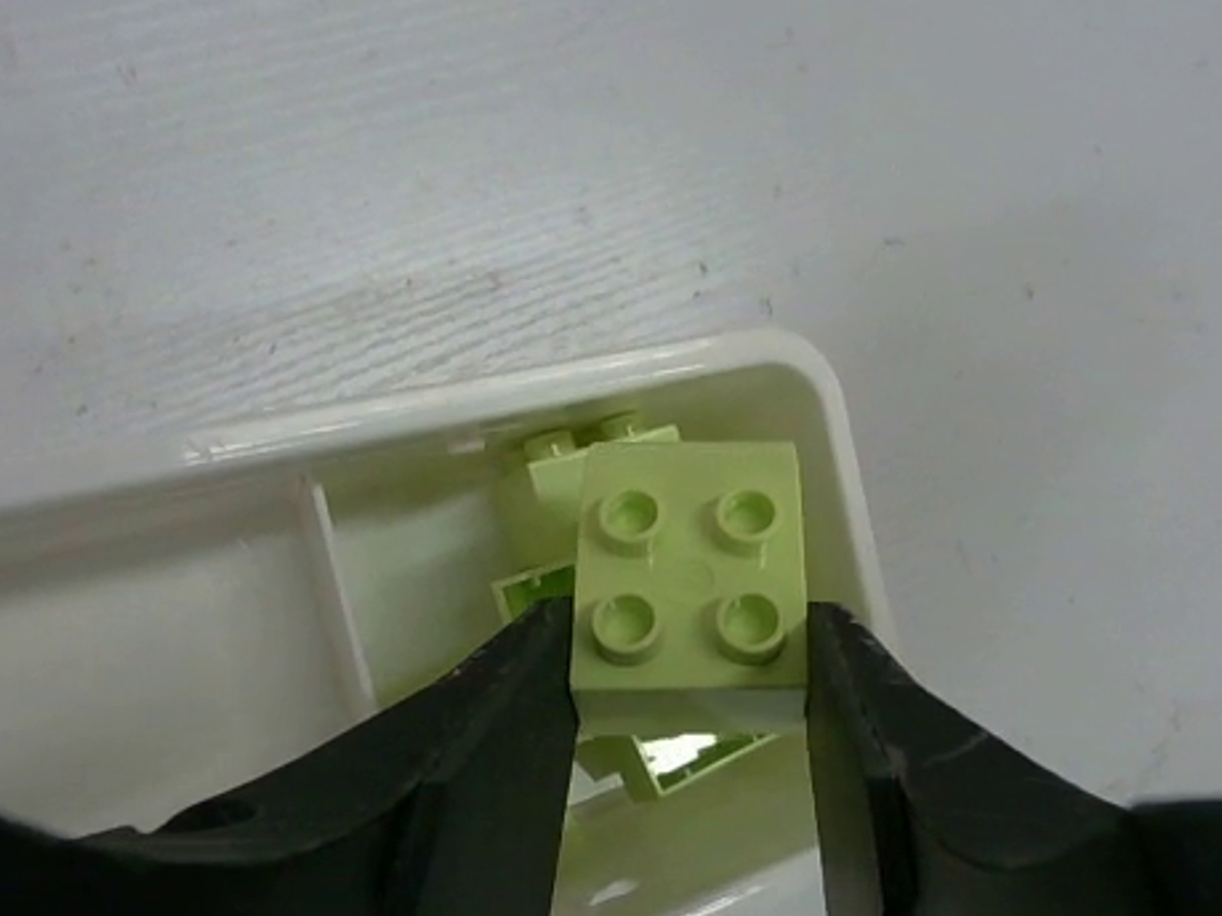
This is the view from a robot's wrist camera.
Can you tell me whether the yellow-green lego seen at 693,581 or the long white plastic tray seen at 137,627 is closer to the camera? The yellow-green lego
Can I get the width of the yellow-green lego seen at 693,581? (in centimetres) Approximately 3.1 centimetres
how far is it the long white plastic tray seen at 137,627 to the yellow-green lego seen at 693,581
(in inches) Approximately 4.6 inches
